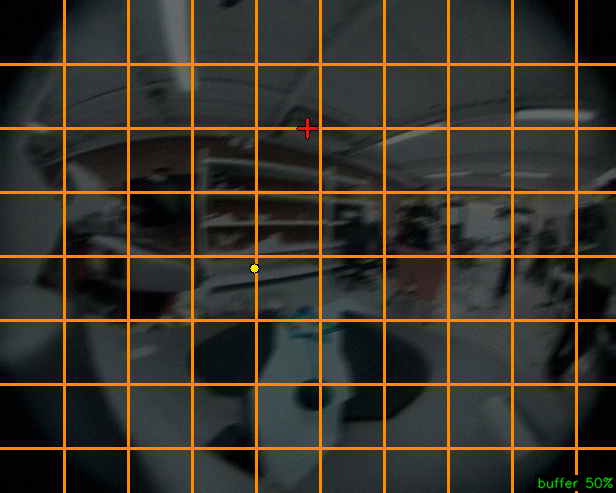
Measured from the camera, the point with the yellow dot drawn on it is 259 cm away.
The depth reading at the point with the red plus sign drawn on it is 207 cm.
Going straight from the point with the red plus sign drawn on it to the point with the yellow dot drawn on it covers 263 cm.
